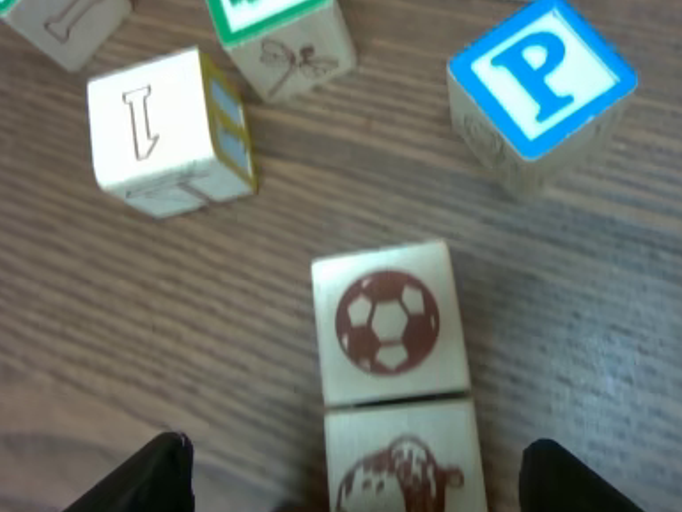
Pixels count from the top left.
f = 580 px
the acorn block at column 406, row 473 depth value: 11 centimetres.
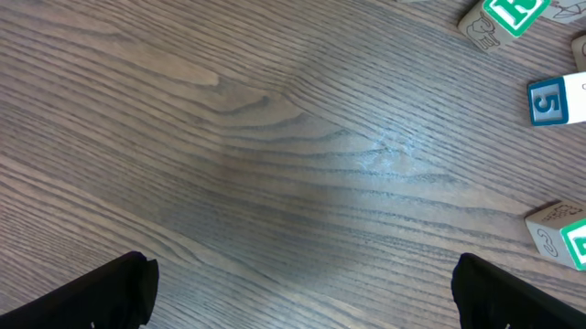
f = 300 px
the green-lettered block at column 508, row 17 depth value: 18 centimetres.
